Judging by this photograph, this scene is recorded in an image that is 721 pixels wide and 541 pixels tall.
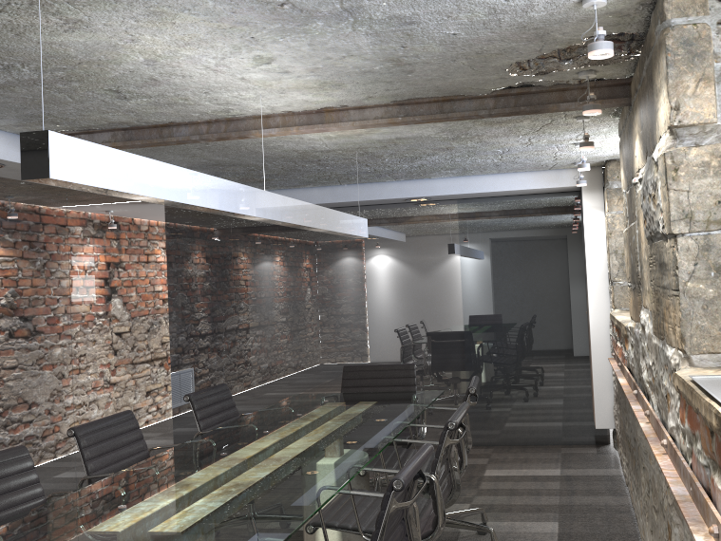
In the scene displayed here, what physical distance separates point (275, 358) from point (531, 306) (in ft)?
7.27

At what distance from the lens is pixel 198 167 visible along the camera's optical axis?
5433 millimetres

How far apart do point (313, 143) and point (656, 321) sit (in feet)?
7.88

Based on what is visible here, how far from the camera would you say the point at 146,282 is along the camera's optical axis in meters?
7.14

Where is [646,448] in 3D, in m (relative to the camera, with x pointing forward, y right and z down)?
(3.62, 1.24, 0.77)

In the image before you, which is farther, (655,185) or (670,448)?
(655,185)

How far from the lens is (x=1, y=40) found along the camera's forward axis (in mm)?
2624

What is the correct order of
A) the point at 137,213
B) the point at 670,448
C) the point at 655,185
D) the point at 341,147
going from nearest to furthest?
the point at 670,448, the point at 655,185, the point at 341,147, the point at 137,213

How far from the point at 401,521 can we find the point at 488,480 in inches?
123

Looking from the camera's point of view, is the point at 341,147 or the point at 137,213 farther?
the point at 137,213

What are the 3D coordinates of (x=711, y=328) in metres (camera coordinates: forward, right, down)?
(2.29, 0.97, 0.16)

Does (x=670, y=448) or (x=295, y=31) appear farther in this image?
(x=295, y=31)

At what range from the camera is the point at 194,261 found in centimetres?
744

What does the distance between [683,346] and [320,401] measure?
2733mm

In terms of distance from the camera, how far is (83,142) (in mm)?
2115

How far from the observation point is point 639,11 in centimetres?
255

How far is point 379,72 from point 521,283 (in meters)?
3.85

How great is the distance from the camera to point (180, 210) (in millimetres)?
7470

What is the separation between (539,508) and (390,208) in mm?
2960

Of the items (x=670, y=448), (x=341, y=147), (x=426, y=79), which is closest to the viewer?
(x=670, y=448)

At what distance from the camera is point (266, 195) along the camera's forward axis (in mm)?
3366

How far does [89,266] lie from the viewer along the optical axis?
20.7 feet

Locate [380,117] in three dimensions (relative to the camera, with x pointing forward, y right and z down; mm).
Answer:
(3772, 90, -690)
